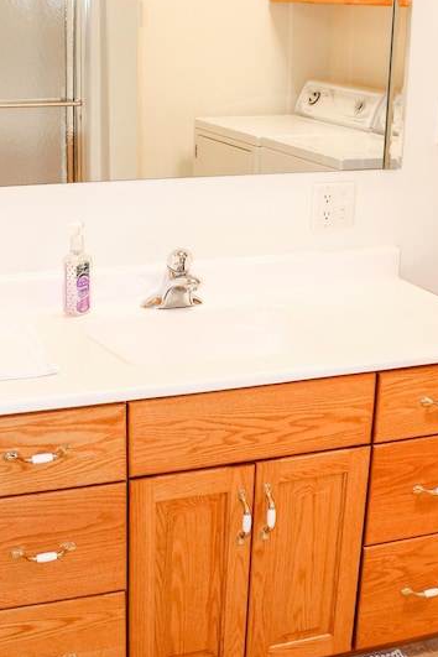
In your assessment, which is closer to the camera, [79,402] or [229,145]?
[79,402]

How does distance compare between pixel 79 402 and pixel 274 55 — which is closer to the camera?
pixel 79 402

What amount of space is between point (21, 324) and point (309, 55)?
896 mm

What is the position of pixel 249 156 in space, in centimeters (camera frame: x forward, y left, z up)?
(240, -7, 39)

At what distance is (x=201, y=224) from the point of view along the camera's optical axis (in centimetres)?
242

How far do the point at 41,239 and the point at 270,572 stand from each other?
0.85 meters

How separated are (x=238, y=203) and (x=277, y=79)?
0.29 meters

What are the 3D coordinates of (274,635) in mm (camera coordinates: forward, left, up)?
(2211, -113, -634)

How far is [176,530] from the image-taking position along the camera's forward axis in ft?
6.68

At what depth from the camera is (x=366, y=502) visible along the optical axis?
7.20ft

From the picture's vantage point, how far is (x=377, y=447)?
2164 mm

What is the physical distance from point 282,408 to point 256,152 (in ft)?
2.19

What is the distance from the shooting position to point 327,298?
245cm

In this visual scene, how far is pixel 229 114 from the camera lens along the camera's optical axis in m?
2.36

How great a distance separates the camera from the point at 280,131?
2423 millimetres

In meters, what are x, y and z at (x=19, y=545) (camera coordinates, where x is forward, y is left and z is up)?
(1.92, 0.37, -0.40)

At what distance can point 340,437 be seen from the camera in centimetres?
212

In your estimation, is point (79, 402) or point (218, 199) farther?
point (218, 199)

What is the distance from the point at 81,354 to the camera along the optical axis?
2042 millimetres

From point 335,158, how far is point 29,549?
1162 millimetres

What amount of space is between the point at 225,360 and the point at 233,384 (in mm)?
91
